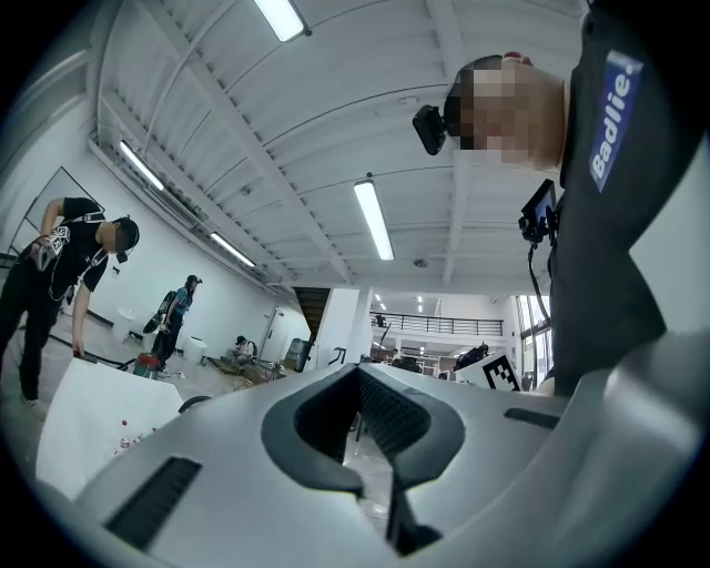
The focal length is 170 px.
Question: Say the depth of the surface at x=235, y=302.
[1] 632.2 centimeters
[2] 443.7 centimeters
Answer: [2]

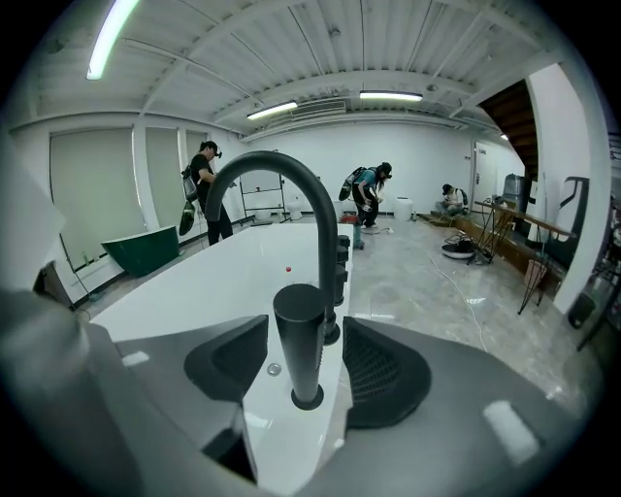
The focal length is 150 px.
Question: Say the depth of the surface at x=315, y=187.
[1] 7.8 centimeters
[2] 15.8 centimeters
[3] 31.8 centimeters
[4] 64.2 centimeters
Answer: [2]

